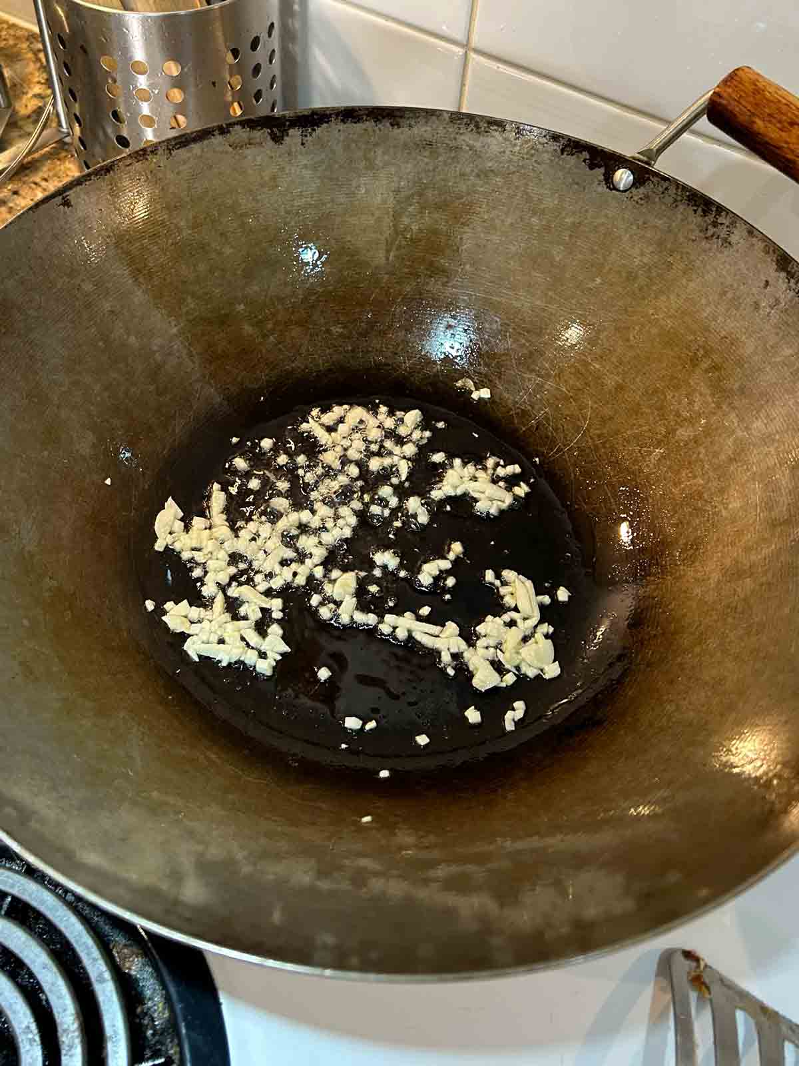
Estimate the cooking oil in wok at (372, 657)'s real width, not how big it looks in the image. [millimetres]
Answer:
about 213 mm
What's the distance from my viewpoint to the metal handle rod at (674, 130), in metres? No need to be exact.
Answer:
about 0.50 m
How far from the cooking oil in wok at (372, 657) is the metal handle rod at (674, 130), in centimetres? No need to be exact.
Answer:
about 26 cm
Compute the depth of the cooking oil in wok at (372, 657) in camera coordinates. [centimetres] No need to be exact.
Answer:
about 51 cm
